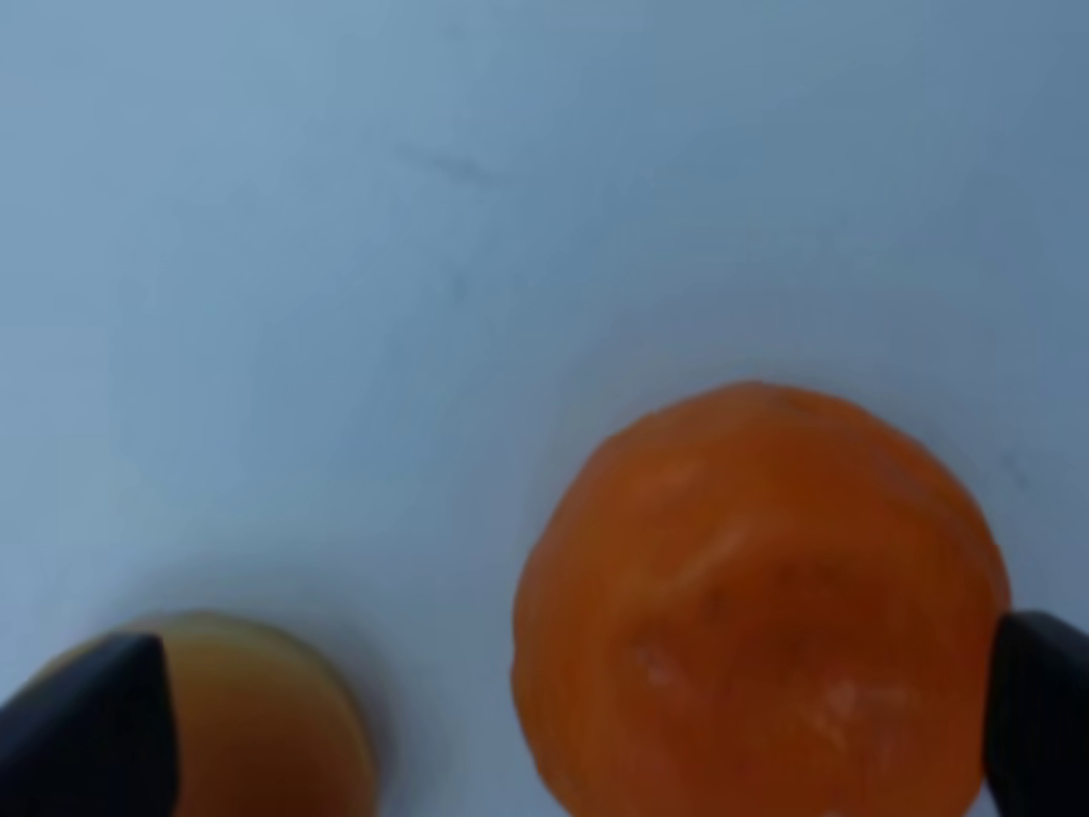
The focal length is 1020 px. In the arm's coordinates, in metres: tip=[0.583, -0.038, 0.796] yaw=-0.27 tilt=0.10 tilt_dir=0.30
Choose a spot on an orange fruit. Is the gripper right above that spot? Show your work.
Orange fruit: at (764, 596)
Going straight down, the gripper lands at: (561, 575)
Error right in the picture ≈ 0.024 m
Error up in the picture ≈ 0.004 m
Picture right, in the arm's axes = (cos(yaw), sin(yaw)) = (cos(-0.27), sin(-0.27)) = (0.964, -0.267)
Picture up, in the arm's axes = (-sin(yaw), cos(yaw)) = (0.267, 0.964)
Move = error right × picture right + error up × picture up = 0.024 × (0.964, -0.267) + 0.004 × (0.267, 0.964) = (0.024, -0.003) m
New position = tip + move = (0.583, -0.038) + (0.024, -0.003) = (0.607, -0.041) m
Length of the move = √(0.024² + (-0.003)²) = 0.024 m
Lined up (within 0.02 m)? 0.024 ≥ 0.02, so no
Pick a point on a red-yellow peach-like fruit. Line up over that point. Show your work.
Red-yellow peach-like fruit: at (240, 717)
Going straight down, the gripper lands at: (561, 575)
Error right in the picture ≈ -0.048 m
Error up in the picture ≈ -0.028 m
Picture right, in the arm's axes = (cos(yaw), sin(yaw)) = (cos(-0.27), sin(-0.27)) = (0.964, -0.267)
Picture up, in the arm's axes = (-sin(yaw), cos(yaw)) = (0.267, 0.964)
Move = error right × picture right + error up × picture up = -0.048 × (0.964, -0.267) + (-0.028) × (0.267, 0.964) = (-0.054, -0.014) m
New position = tip + move = (0.583, -0.038) + (-0.054, -0.014) = (0.529, -0.052) m
Length of the move = √((-0.054)² + (-0.014)²) = 0.056 m
Lined up before the move (within 0.02 m)? 0.056 ≥ 0.02, so no
